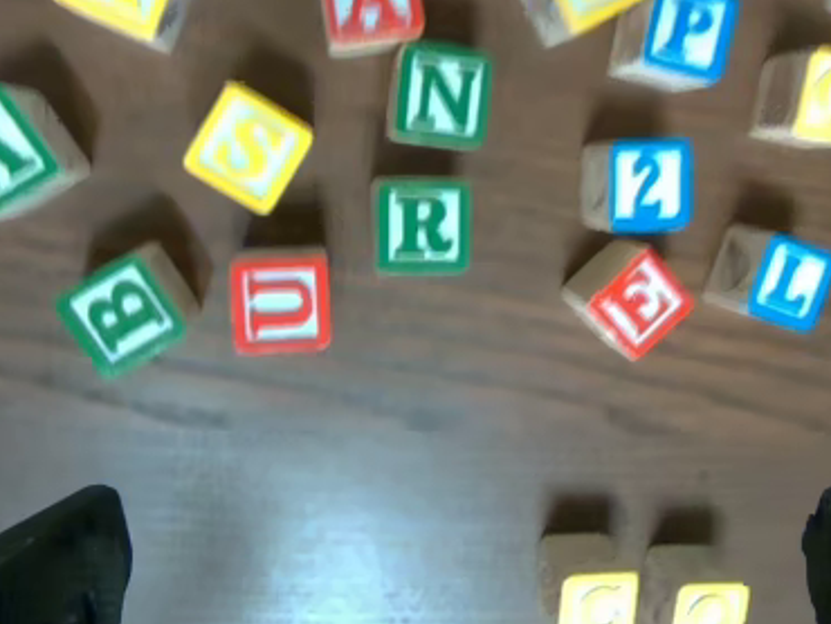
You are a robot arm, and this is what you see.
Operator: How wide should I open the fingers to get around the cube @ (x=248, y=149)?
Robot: 3.0 cm
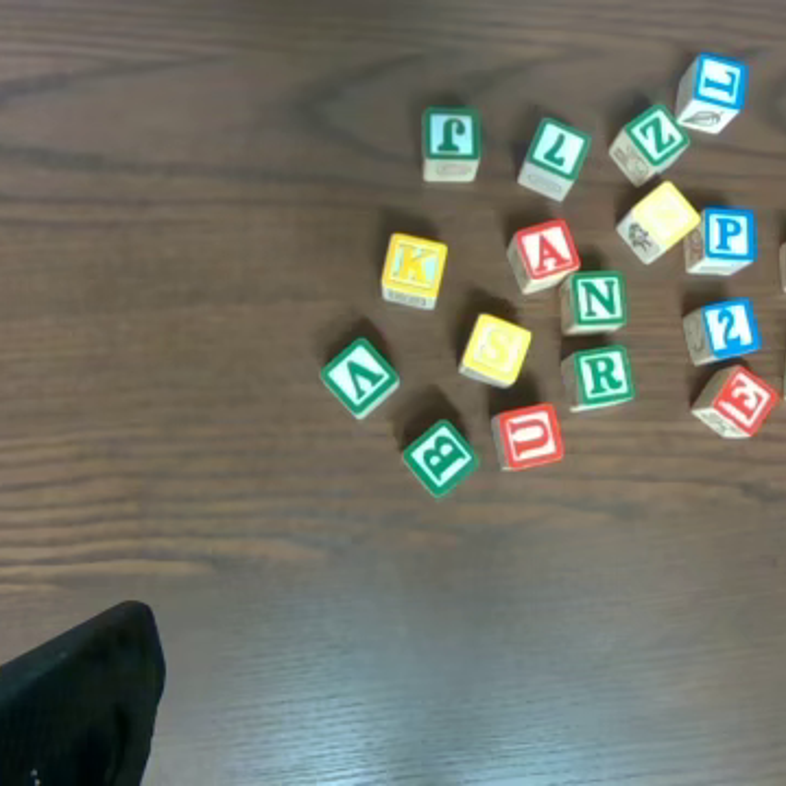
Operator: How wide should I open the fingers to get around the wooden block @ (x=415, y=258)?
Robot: 2.9 cm
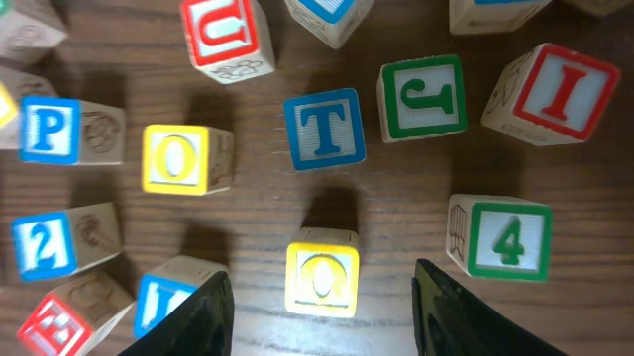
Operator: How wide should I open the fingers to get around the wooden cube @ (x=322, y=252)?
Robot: 3.0 cm
